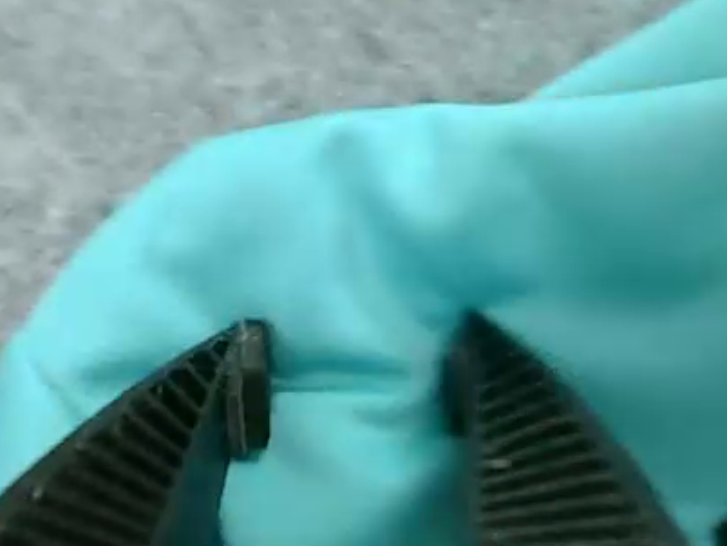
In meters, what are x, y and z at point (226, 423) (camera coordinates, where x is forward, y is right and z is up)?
(0.115, -0.019, -0.021)

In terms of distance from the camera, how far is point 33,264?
0.384 feet

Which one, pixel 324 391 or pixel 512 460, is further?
pixel 324 391

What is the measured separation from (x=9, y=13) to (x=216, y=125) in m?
0.031

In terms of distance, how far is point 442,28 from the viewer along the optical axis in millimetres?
111

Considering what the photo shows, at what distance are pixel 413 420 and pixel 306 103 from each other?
0.046m

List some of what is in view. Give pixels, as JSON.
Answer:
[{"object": "teal shirt", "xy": [613, 248]}]

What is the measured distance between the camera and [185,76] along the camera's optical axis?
4.34 inches

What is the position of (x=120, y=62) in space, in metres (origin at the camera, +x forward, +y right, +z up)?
(0.109, -0.033, 0.029)

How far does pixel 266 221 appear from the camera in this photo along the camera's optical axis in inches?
4.38

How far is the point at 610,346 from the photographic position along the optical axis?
0.382 ft

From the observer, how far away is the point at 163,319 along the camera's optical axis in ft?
0.377

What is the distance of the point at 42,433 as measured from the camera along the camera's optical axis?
0.382ft

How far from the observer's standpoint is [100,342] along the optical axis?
114mm

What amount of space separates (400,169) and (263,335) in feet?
0.099

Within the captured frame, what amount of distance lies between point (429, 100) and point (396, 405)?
0.140ft
